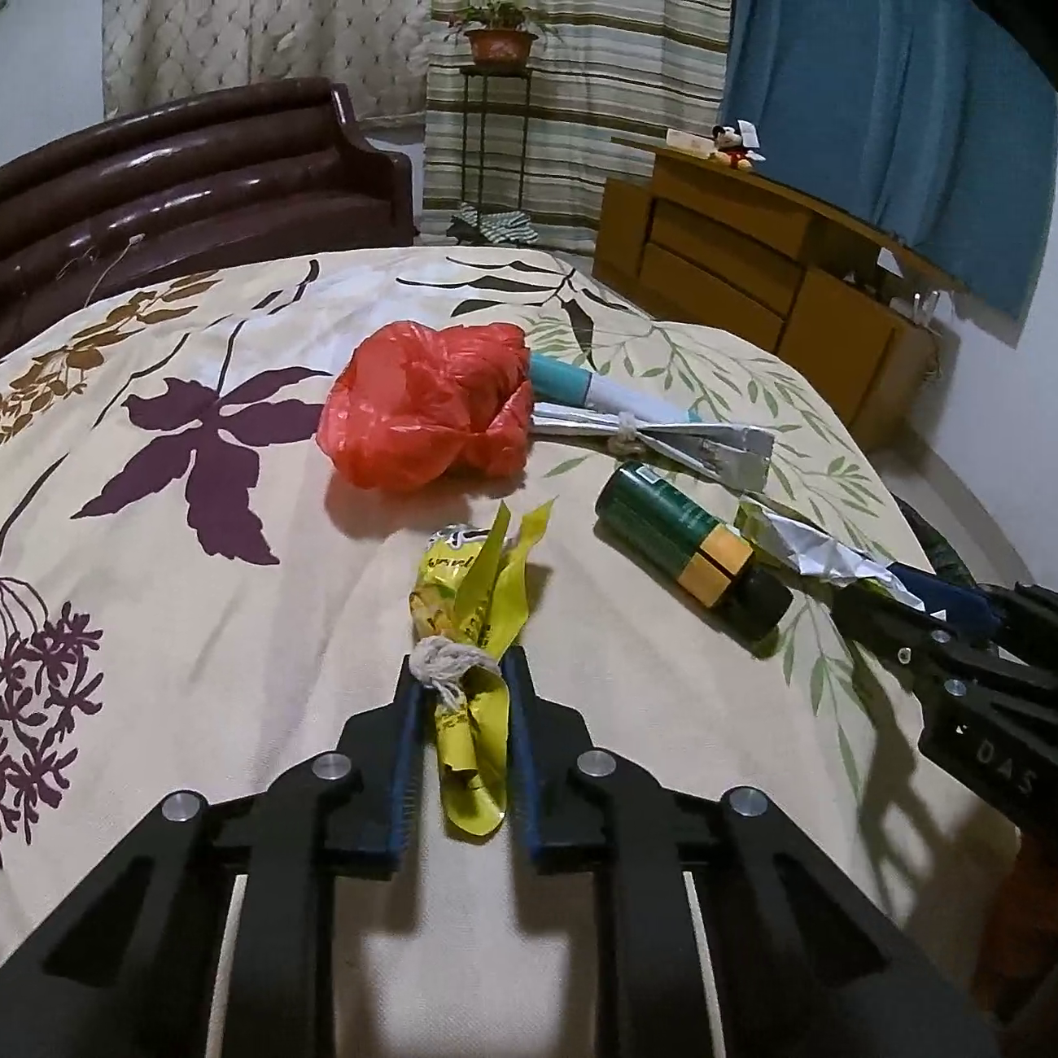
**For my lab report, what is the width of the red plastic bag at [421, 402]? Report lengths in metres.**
0.070

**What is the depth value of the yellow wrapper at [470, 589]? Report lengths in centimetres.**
12.1

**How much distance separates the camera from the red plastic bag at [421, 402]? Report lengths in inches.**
5.7

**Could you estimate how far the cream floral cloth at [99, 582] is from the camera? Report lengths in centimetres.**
13.8

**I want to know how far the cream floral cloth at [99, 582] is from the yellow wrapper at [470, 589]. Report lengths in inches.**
5.0

